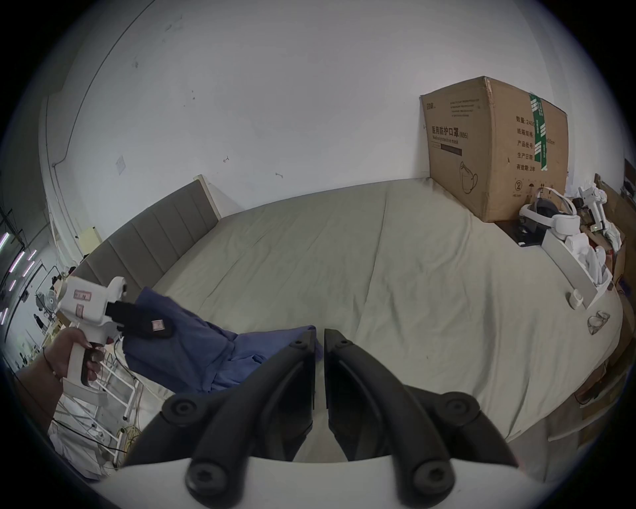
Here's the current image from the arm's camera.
greater camera distance (the surface at (x=384, y=107), the surface at (x=248, y=192))	the surface at (x=248, y=192)
the surface at (x=171, y=186) distance from viewpoint	123.0 cm
the surface at (x=374, y=336) observed depth	31.2 cm
depth to the surface at (x=471, y=346)	22.8 cm
distance from camera to the surface at (x=341, y=169)	104.2 cm
the surface at (x=384, y=107)–the surface at (x=471, y=346) distance	111.7 cm
